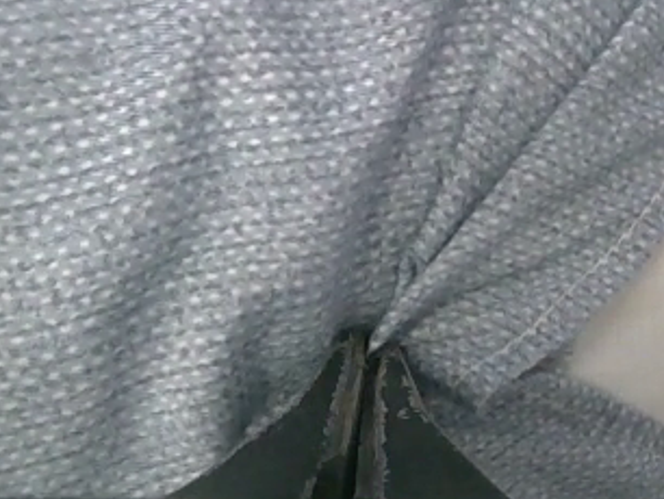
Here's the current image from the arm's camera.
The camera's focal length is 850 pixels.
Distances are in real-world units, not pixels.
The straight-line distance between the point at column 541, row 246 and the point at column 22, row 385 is 8.4 cm.
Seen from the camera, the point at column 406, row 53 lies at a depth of 13.2 cm.
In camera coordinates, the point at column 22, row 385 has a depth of 12.2 cm.
